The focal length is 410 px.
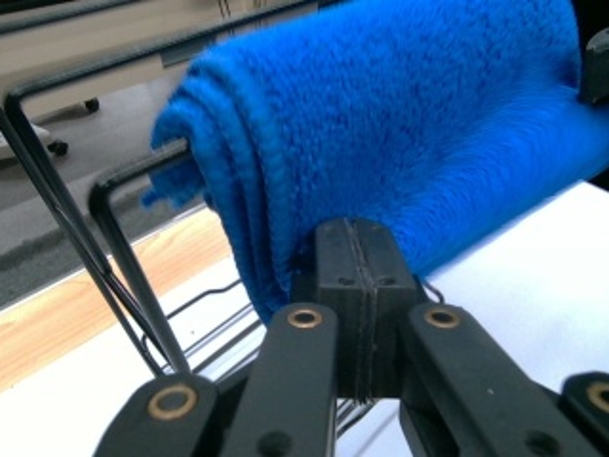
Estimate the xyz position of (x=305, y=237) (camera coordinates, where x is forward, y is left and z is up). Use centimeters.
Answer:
(10.8, 0.0, -0.2)

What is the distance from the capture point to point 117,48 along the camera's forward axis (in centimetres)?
119.1

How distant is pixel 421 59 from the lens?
5.05 inches

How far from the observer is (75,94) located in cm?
119.0

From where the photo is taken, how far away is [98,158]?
60.30 inches

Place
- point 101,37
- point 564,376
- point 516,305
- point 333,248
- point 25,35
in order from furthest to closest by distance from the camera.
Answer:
point 101,37 → point 25,35 → point 516,305 → point 564,376 → point 333,248

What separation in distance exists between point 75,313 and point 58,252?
98.6 cm

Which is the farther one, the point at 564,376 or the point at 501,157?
the point at 564,376

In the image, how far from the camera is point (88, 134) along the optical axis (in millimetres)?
1648

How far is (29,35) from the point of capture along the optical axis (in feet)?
3.421

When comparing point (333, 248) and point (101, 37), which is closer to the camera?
point (333, 248)

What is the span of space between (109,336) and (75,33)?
1.080m

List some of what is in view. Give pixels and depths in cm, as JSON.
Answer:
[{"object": "blue towel", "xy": [398, 122], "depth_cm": 12.9}]

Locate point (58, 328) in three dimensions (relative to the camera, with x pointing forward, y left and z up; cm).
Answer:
(36.9, 22.2, -9.0)

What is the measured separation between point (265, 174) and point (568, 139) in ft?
0.382

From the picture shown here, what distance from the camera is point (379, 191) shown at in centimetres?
12.1

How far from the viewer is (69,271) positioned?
1.167 m

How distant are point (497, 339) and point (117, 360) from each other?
31.5 centimetres
